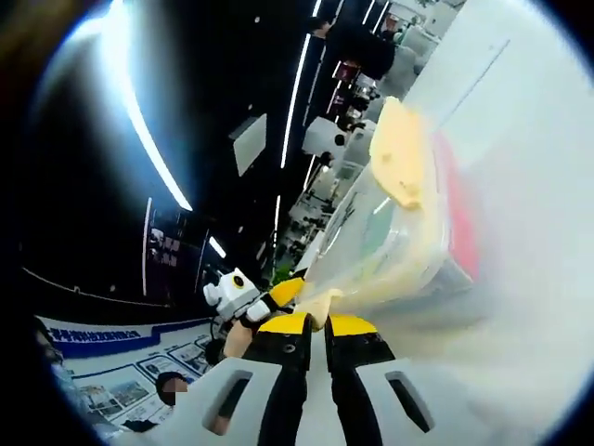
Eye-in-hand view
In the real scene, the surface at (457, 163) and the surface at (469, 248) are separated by 12.1 cm, point to point.
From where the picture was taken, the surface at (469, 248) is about 12.9 cm away.
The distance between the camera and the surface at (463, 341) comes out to 9.0 cm.
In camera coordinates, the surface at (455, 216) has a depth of 16.5 cm.
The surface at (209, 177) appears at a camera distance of 288.6 cm.
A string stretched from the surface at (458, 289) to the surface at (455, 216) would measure 8.2 cm.
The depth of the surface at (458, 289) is 11.9 cm.
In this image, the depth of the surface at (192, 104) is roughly 172.5 cm.
